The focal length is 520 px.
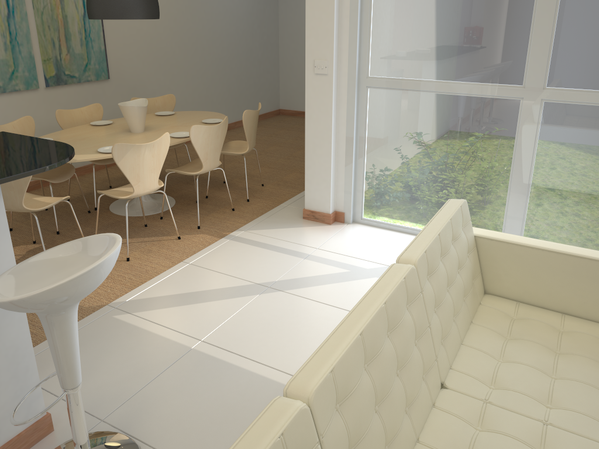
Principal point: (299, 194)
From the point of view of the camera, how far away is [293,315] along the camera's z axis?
318 cm

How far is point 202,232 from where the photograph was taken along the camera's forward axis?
439 centimetres

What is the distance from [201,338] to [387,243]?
1.81m

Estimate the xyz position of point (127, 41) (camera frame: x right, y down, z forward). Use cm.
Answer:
(-205, -183, 619)

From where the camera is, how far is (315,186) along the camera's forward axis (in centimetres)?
451

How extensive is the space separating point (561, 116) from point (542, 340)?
192 centimetres

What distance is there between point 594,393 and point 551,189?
209cm

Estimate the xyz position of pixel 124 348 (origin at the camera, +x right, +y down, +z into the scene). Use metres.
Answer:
(-0.97, 0.86, 2.87)

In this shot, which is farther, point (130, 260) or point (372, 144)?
point (372, 144)

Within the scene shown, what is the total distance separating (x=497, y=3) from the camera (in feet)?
11.6

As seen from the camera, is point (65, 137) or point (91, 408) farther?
point (65, 137)

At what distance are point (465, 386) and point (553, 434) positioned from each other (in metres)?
0.32

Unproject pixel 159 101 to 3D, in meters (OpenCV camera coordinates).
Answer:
(-1.55, -1.03, 5.74)

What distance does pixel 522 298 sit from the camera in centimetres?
248

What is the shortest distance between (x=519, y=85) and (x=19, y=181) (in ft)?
11.4

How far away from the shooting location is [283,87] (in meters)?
9.26

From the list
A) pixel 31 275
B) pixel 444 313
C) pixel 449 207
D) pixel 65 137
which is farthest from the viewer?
pixel 65 137

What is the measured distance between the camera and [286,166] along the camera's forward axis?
6278 millimetres

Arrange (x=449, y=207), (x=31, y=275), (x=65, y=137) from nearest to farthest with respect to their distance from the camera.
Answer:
(x=31, y=275), (x=449, y=207), (x=65, y=137)

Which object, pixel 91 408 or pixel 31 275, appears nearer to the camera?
pixel 31 275

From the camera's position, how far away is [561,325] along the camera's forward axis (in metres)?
2.33

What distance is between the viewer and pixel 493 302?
8.13ft

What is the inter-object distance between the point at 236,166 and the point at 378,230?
243 cm
